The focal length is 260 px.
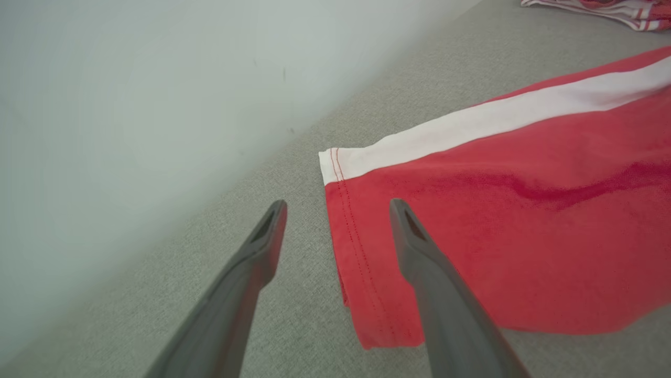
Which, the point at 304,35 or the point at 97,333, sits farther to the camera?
the point at 304,35

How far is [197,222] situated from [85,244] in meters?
0.21

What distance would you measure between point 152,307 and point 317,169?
19.5 cm

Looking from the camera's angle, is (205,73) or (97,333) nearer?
(97,333)

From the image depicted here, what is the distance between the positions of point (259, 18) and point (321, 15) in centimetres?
9.7

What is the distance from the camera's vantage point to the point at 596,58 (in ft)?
0.95

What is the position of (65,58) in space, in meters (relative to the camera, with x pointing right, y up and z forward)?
(-0.266, 0.139, 0.234)

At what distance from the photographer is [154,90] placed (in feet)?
0.97

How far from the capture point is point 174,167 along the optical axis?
0.36m

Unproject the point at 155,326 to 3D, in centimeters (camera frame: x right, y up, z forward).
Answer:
(-13.7, -9.7, 18.8)

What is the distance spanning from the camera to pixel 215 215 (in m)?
0.27

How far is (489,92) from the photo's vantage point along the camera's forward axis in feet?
0.97

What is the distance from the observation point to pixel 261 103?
385 millimetres

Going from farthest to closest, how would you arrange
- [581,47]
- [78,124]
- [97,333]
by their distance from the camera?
[581,47] > [78,124] > [97,333]

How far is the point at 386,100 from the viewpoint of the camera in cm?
32.6

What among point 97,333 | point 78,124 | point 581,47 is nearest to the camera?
point 97,333

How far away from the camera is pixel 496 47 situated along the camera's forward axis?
1.164ft

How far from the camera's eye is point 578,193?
194mm

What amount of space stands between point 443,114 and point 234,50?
0.27m

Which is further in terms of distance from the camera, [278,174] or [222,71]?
[222,71]

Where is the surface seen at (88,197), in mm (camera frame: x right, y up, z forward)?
(-311, 3, 309)

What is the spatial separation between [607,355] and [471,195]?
12.9cm

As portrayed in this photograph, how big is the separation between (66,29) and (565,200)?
468 mm
